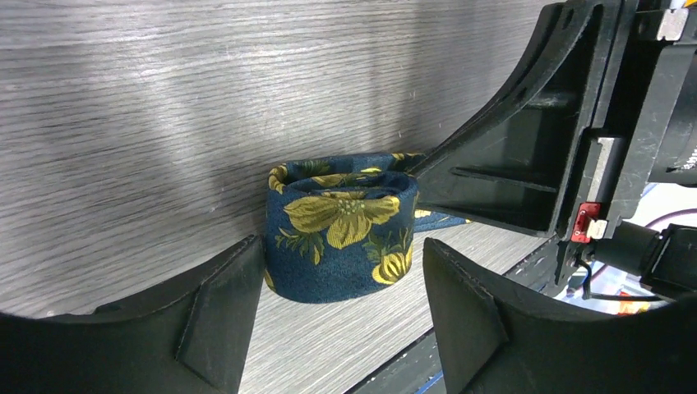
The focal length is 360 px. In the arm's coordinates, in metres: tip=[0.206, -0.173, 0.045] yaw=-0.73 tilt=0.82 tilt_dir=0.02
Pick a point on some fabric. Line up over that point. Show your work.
Fabric: at (344, 217)
Going straight down, the gripper lands at: (342, 241)
Error right in the picture ≈ -0.010 m
Error up in the picture ≈ 0.019 m
Picture right, in the arm's axes = (cos(yaw), sin(yaw)) = (cos(-0.73), sin(-0.73)) = (0.745, -0.667)
Picture up, in the arm's axes = (-sin(yaw), cos(yaw)) = (0.667, 0.745)
Move = error right * picture right + error up * picture up = -0.010 * (0.745, -0.667) + 0.019 * (0.667, 0.745) = (0.005, 0.021) m
Target = tip + move = (0.206, -0.173) + (0.005, 0.021) = (0.211, -0.152) m
Length of the move = sqrt(0.005^2 + 0.021^2) = 0.022 m
Already lined up (within 0.02 m)? 0.022 >= 0.02, so no
